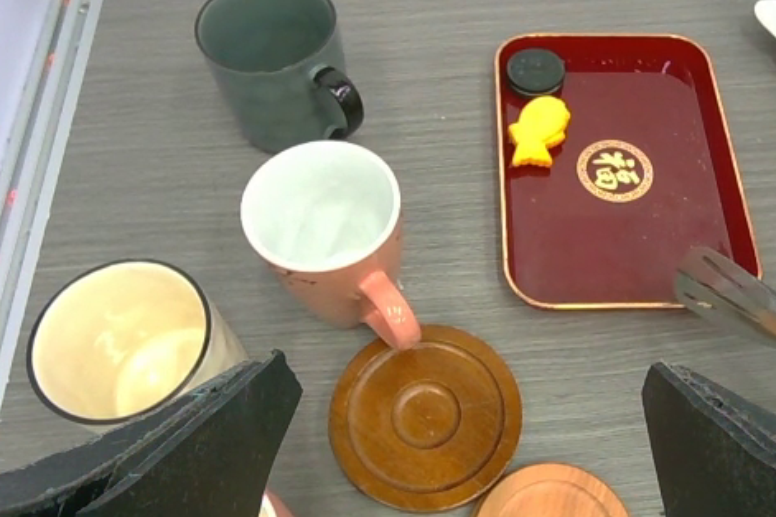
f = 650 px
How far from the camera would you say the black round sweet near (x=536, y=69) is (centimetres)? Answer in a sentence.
The distance between the lens and the black round sweet near (x=536, y=69) is 49.6cm.
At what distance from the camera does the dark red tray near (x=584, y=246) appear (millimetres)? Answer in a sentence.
The camera is separated from the dark red tray near (x=584, y=246) by 440mm.
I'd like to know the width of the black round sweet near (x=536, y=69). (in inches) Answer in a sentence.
The estimated width of the black round sweet near (x=536, y=69) is 1.7in.
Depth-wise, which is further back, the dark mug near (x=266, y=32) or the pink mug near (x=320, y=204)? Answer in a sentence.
Between the dark mug near (x=266, y=32) and the pink mug near (x=320, y=204), the more distant from the lens is the dark mug.
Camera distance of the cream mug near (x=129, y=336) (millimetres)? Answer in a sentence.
The range from the camera to the cream mug near (x=129, y=336) is 359mm.
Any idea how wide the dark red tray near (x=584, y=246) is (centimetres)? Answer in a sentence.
To fit around the dark red tray near (x=584, y=246), the fingers should spread 17.0cm.
